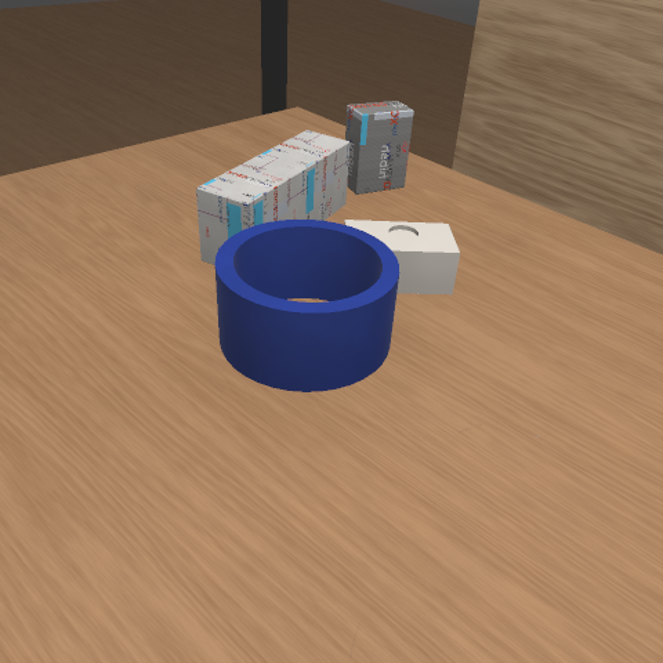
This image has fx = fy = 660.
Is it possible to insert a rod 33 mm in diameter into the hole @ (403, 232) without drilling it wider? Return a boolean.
False
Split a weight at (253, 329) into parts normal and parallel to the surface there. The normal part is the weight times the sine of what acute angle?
About 0 deg
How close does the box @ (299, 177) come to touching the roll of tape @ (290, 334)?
About 21 mm
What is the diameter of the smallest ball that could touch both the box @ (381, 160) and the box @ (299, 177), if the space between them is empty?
About 21 mm
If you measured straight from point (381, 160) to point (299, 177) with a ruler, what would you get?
About 111 mm
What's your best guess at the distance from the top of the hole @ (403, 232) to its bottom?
About 3 mm
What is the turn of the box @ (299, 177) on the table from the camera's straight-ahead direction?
About 27 deg
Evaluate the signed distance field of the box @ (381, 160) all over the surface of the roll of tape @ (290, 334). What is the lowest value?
About 144 mm
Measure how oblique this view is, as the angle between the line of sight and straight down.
About 54 deg
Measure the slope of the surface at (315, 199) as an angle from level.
About 90 deg
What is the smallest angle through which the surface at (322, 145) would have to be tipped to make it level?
About 0 deg
